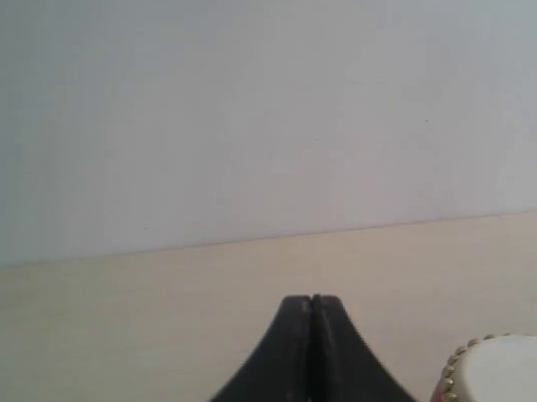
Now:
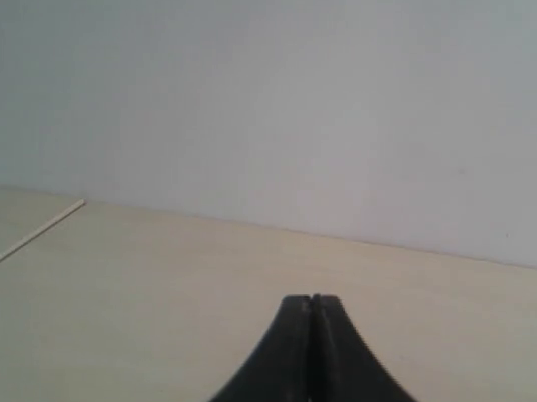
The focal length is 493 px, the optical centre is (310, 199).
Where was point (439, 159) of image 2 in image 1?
[246, 151]
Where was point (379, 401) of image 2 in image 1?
on the gripper
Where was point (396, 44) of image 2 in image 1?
[172, 45]
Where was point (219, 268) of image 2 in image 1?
[30, 322]
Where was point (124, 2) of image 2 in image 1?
out of view
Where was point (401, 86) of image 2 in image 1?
[189, 87]
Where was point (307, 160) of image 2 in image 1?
[109, 180]
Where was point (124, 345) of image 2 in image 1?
out of view
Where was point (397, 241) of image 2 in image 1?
[227, 239]
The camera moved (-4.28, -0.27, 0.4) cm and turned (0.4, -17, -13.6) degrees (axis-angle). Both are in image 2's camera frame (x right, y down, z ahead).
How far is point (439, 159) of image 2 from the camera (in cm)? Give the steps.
Match in image 1: (246, 151)
Lens distortion: small
Without the rotation = (246, 151) rotated by (-0.4, 17, 13.6) degrees = (405, 158)
Parallax in x = 405 - 439 = -34 px
Pixels from centre = 405 - 310 = 95 px
Depth = (focal length * move right - pixels from centre * move ahead) / parallax = (493 * (-4.28) - 95 * 0.4) / (-34) = (-2110.04 - 38) / (-34) = -2148.04 / (-34) = 63.2 cm
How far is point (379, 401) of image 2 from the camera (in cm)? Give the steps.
Match in image 1: it moves with the camera, so can't triangulate
Depth ~ 7.4 cm
